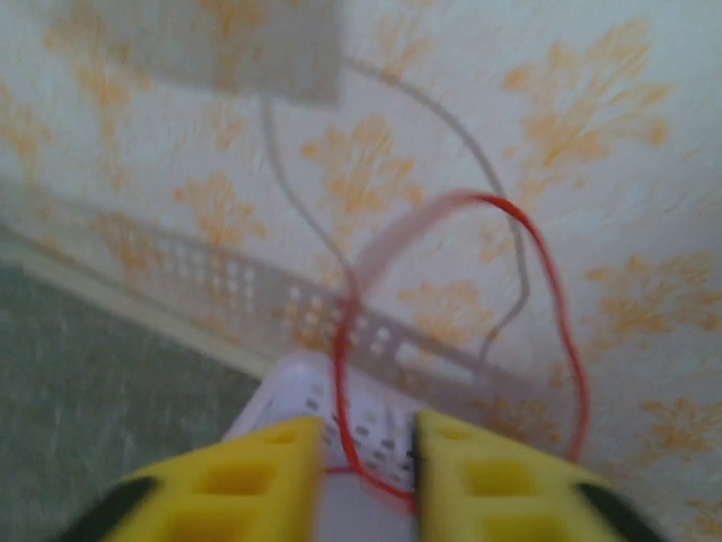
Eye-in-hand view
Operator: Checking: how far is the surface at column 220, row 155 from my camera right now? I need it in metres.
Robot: 0.227 metres
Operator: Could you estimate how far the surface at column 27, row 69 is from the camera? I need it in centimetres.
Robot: 23.5 centimetres
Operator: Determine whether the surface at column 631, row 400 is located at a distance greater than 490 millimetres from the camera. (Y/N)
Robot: N
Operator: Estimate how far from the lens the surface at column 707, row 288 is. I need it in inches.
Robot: 7.2 inches
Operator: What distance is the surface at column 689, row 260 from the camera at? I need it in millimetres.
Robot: 177 millimetres
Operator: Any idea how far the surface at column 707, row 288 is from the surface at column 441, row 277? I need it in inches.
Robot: 4.4 inches
